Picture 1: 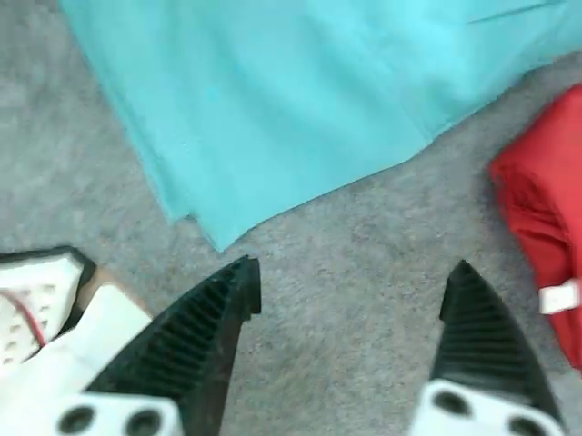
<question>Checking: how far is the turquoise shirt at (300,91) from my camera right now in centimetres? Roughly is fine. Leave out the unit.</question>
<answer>17</answer>
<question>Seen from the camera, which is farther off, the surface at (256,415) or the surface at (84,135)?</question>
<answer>surface at (256,415)</answer>
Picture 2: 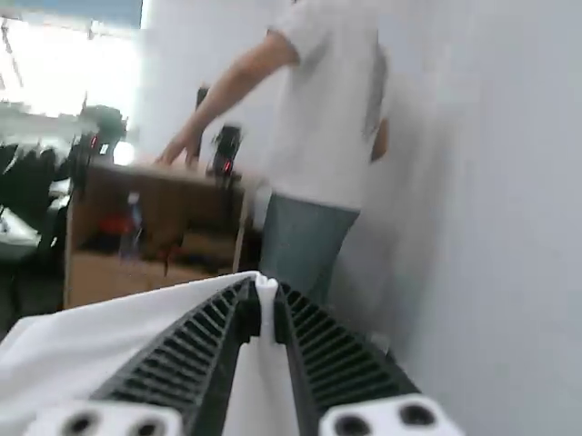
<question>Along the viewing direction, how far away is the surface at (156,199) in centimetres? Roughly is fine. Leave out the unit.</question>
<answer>148</answer>
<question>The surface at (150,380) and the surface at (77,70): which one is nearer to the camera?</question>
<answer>surface at (150,380)</answer>
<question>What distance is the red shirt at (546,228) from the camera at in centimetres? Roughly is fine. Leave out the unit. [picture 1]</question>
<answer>18</answer>
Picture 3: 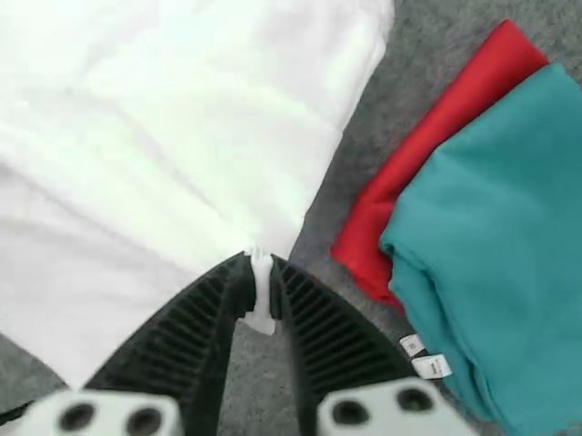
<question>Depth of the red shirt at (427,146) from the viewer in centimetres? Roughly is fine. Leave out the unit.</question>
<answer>21</answer>
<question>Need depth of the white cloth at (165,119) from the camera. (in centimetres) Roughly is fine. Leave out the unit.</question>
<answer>18</answer>
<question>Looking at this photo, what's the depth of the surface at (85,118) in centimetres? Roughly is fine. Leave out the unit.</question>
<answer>18</answer>
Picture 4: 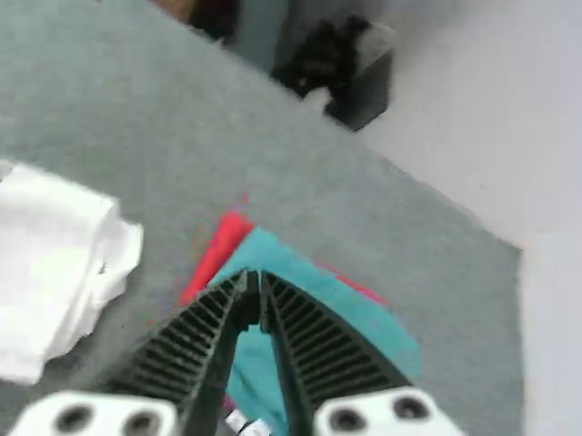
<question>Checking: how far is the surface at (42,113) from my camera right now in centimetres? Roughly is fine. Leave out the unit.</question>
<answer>32</answer>
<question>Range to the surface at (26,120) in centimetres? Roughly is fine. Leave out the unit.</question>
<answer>31</answer>
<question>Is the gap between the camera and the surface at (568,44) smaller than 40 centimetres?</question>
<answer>No.</answer>
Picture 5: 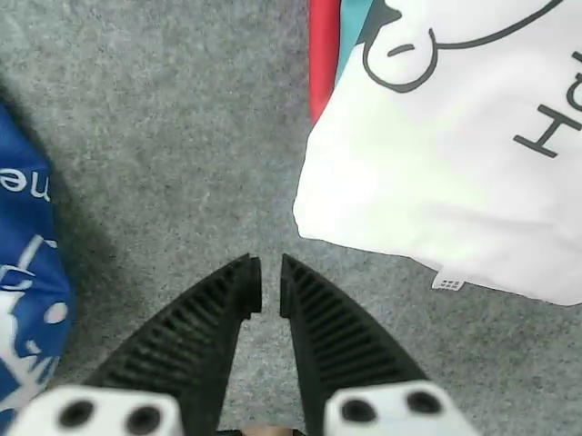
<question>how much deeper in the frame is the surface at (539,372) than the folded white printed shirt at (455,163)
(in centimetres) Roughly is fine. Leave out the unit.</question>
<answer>8</answer>
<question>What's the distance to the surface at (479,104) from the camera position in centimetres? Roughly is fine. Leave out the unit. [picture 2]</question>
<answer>110</answer>
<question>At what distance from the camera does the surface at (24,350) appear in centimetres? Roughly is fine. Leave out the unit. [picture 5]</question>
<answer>20</answer>
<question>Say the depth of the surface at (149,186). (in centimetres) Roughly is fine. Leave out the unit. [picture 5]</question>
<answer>23</answer>
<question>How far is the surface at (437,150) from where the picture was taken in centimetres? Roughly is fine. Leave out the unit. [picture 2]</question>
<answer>128</answer>
